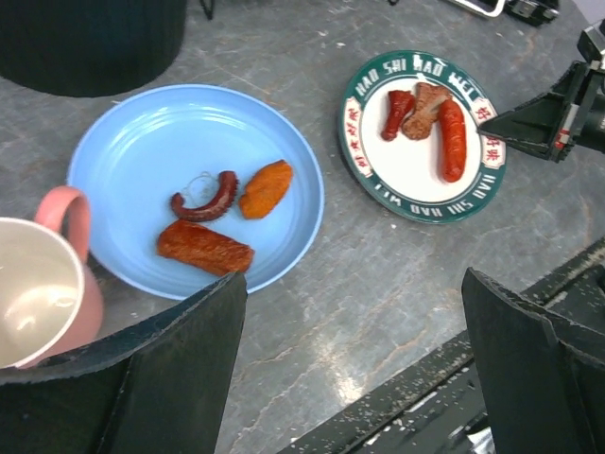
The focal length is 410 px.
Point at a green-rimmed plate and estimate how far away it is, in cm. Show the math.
Position in the image: (393, 165)
Edge pixels: (357, 72), (488, 203)
Size in the image = √((488 - 357)² + (203 - 72)²) = 185 px
True size ≈ 19.8 cm
Depth = focal length × true size / size in the image = 410 × 19.8 / 185 = 43.9 cm
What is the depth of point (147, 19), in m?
0.326
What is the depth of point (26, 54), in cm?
30.6
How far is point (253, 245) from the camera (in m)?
0.358
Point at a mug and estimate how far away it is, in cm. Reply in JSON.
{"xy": [26, 290], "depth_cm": 27.5}
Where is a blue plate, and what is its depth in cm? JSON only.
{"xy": [181, 132], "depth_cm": 36.9}
